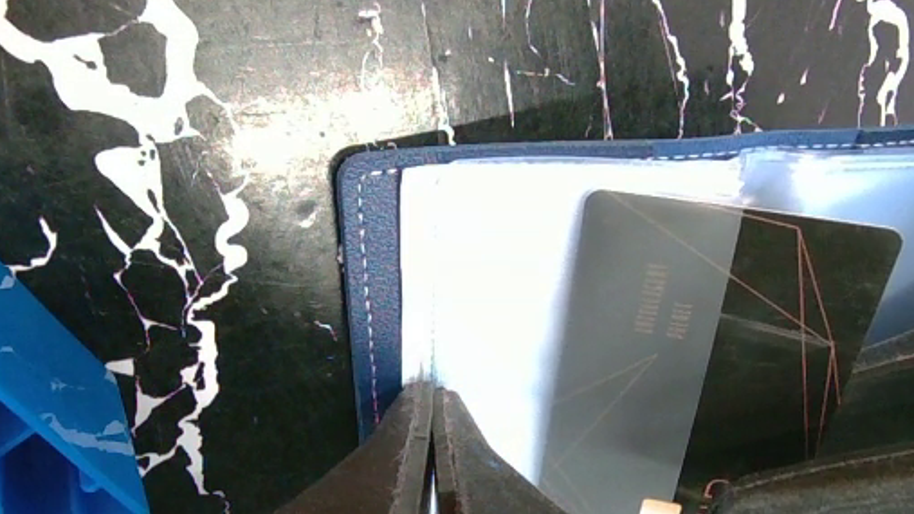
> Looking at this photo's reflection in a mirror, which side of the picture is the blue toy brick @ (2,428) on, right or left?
right
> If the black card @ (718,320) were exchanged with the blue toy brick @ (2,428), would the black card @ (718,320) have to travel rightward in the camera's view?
no
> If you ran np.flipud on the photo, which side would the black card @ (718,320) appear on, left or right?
right
